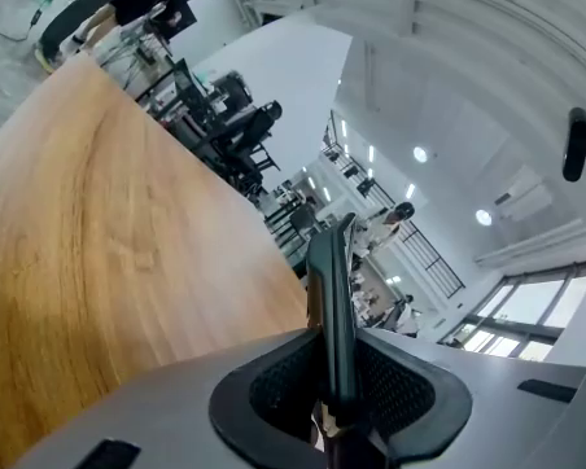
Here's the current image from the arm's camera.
Range to the point at (279, 145)? Answer in feet. Digits only.
14.4

Tell me how far into the scene the point at (322, 79) sits, measured from the camera. Answer in feet. Digits only.
11.0

Can you tell how far the point at (504, 301) is from the camera? Answer in feet. Digits only.
9.8

Is the camera more than 40 feet away from the point at (467, 270)?
No.

Between the point at (297, 65) and the point at (279, 145), how far is it? Answer in feet. Digits only.
6.0

How far back from the lens is the point at (276, 258)? Answer in feet. Digits only.
2.9

